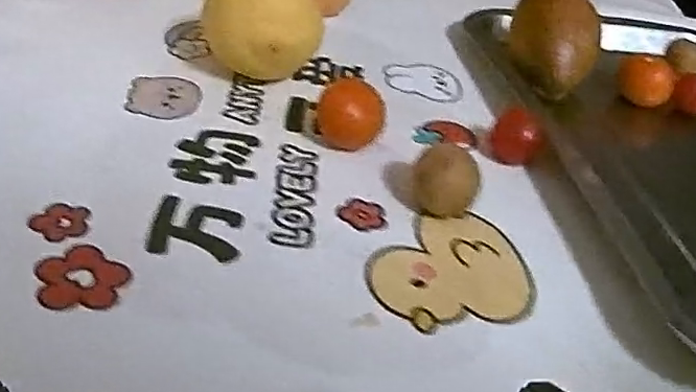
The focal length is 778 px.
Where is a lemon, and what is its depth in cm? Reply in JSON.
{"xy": [261, 20], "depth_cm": 33.5}
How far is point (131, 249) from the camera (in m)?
0.256
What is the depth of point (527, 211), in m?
0.299
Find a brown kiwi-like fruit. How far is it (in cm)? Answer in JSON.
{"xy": [446, 181], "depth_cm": 28.0}
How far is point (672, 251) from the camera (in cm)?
28.2
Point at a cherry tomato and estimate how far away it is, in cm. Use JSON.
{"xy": [518, 136], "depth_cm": 32.0}
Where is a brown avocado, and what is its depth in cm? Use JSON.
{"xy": [553, 40], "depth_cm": 36.3}
